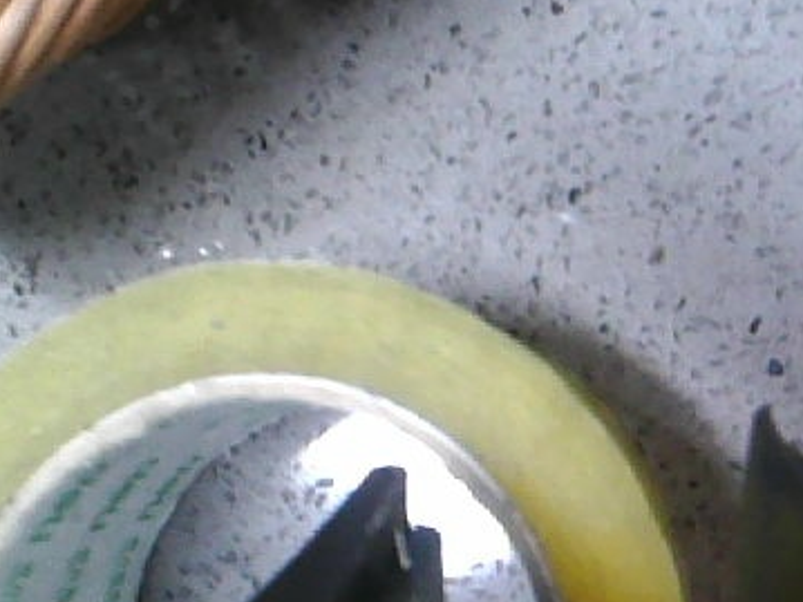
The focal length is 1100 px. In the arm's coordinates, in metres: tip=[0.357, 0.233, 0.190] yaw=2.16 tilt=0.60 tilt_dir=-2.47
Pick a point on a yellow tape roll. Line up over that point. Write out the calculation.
Yellow tape roll: at (379, 336)
Where the gripper would land: (599, 536)
Error right in the picture ≈ -0.027 m
Error up in the picture ≈ 0.026 m
Picture right, in the arm's axes = (cos(yaw), sin(yaw)) = (cos(2.16), sin(2.16)) = (-0.556, 0.831)
Picture up, in the arm's axes = (-sin(yaw), cos(yaw)) = (-0.831, -0.556)
Move = error right · picture right + error up · picture up = -0.027 · (-0.556, 0.831) + 0.026 · (-0.831, -0.556) = (-0.007, -0.037) m
Target = tip + move = (0.357, 0.233) + (-0.007, -0.037) = (0.350, 0.196) m
Length of the move = √((-0.007)² + (-0.037)²) = 0.038 m
Lined up already (within 0.02 m)? 0.038 ≥ 0.02, so no
